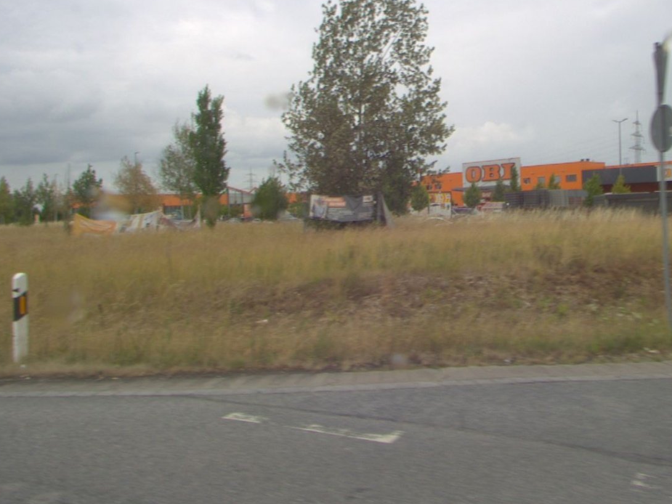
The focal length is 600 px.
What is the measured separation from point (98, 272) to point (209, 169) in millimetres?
16407

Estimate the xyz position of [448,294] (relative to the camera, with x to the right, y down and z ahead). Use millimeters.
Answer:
(1870, 684, 9957)

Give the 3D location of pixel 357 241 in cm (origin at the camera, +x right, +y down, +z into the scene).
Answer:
(47, -21, 1291)

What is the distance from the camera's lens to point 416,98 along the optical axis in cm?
2186

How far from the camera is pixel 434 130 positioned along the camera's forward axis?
2207 centimetres

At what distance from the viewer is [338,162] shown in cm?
2197

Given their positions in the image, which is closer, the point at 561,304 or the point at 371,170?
the point at 561,304

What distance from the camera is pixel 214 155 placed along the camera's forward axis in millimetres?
28615

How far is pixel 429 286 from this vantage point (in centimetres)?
1006

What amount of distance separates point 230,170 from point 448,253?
1958 centimetres

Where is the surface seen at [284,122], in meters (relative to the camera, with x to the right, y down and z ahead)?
(-1.92, -4.83, 23.85)

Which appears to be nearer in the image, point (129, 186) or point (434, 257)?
point (434, 257)

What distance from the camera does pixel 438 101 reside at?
2155cm

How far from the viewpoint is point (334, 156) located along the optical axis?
22102 millimetres

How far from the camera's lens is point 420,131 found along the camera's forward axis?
23.8 metres

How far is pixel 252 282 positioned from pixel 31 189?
62077mm

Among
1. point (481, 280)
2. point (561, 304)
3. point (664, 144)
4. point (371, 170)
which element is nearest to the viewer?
point (664, 144)

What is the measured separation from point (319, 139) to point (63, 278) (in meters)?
13.3

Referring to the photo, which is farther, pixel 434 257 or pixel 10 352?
pixel 434 257

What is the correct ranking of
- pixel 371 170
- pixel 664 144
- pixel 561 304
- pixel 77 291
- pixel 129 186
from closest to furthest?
pixel 664 144
pixel 561 304
pixel 77 291
pixel 371 170
pixel 129 186

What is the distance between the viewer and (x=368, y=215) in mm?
22594

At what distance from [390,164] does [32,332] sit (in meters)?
16.7

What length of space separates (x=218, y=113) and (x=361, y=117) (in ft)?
27.4
